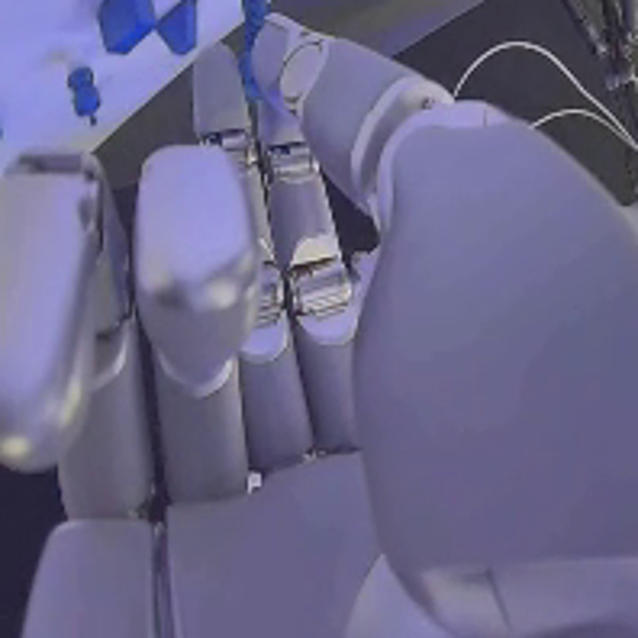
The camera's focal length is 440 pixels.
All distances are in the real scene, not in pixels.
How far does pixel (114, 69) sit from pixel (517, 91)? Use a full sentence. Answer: In the real scene, pixel (517, 91) and pixel (114, 69) are separated by 58.1cm, point to point.
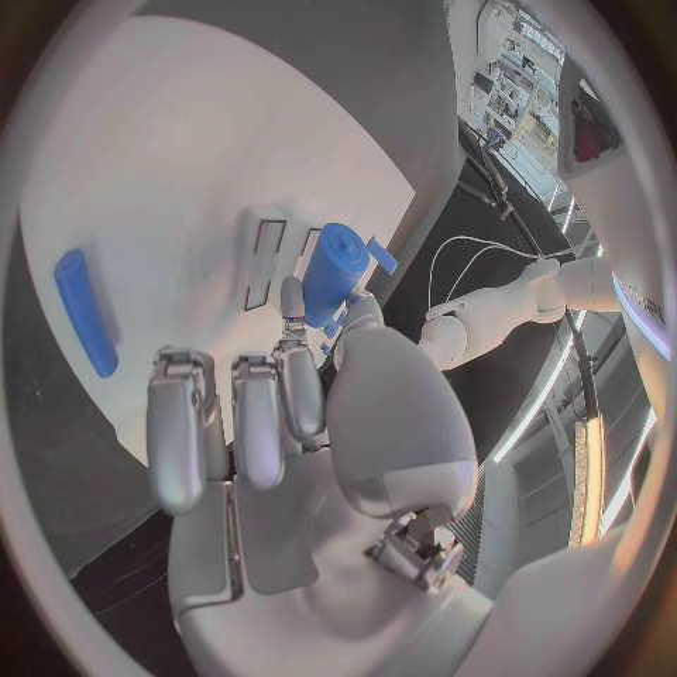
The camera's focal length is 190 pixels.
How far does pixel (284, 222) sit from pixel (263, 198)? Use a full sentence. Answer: In the real scene, pixel (263, 198) and pixel (284, 222) are separated by 1.7cm, point to point.
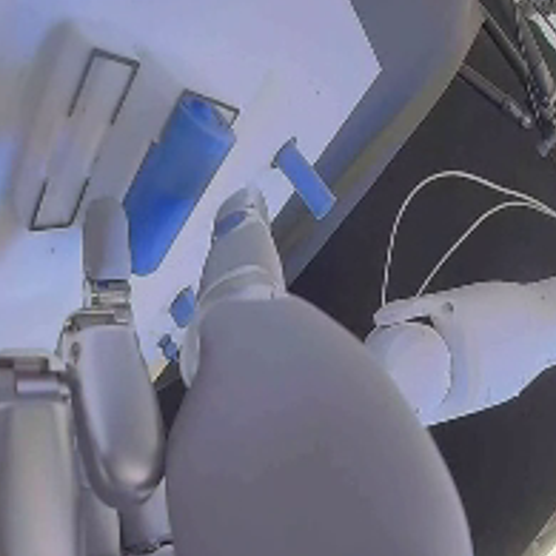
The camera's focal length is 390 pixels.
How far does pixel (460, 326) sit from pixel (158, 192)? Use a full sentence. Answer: In the real scene, pixel (158, 192) and pixel (460, 326) are separated by 33.9cm, point to point.
